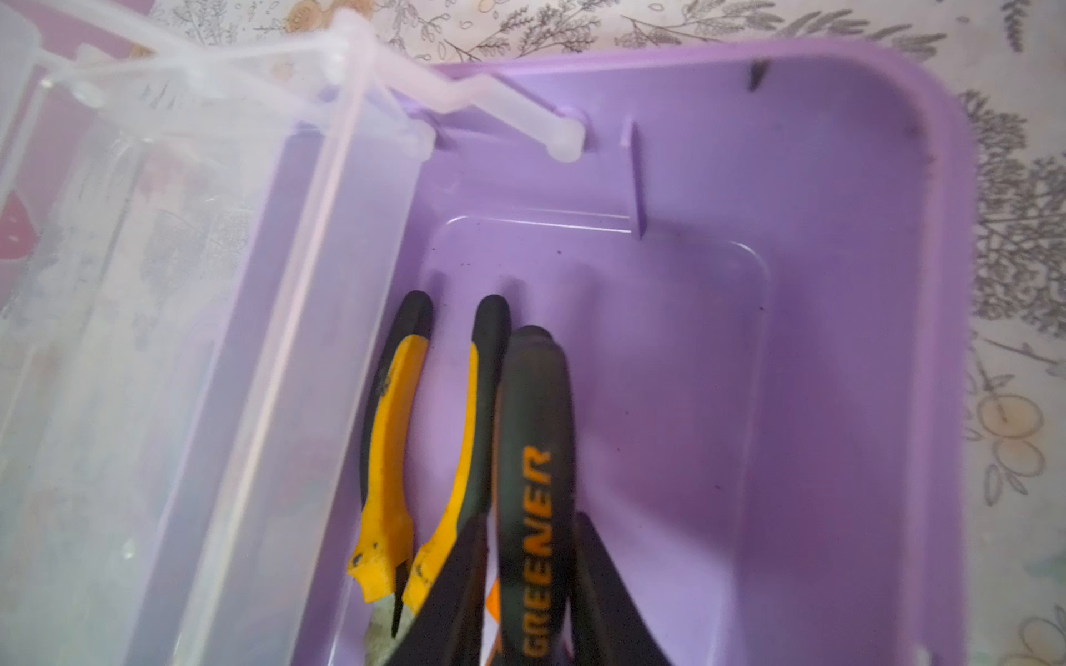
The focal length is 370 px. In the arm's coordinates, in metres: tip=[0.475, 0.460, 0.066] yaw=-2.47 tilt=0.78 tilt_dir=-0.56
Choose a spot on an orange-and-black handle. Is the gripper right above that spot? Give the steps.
Orange-and-black handle: at (379, 565)
Spot straight below the gripper: (522, 537)
Gap right in the picture ~ -0.060 m
Gap up in the picture ~ -0.018 m
Picture right, in the arm's axes = (cos(yaw), sin(yaw)) = (cos(-2.47), sin(-2.47)) = (-0.783, -0.622)
Picture up, in the arm's axes = (-sin(yaw), cos(yaw)) = (0.622, -0.783)
Move = gap right * picture right + gap up * picture up = -0.060 * (-0.783, -0.622) + (-0.018) * (0.622, -0.783) = (0.036, 0.051) m
Target = tip + move = (0.475, 0.460) + (0.036, 0.051) = (0.511, 0.511) m
Distance to move = sqrt(0.036**2 + 0.051**2) = 0.062 m
Lined up (within 0.02 m)? 0.062 >= 0.02, so no
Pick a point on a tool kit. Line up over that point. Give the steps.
Tool kit: at (438, 336)
Spot straight below the gripper: (522, 537)
Gap right in the picture ~ -0.052 m
Gap up in the picture ~ 0.062 m
Picture right, in the arm's axes = (cos(yaw), sin(yaw)) = (cos(-2.47), sin(-2.47)) = (-0.783, -0.622)
Picture up, in the arm's axes = (-sin(yaw), cos(yaw)) = (0.622, -0.783)
Move = gap right * picture right + gap up * picture up = -0.052 * (-0.783, -0.622) + 0.062 * (0.622, -0.783) = (0.079, -0.016) m
Target = tip + move = (0.475, 0.460) + (0.079, -0.016) = (0.554, 0.444) m
Distance to move = sqrt(0.079**2 + (-0.016)**2) = 0.081 m
Lined up before the move (within 0.02 m)? 0.081 >= 0.02, so no
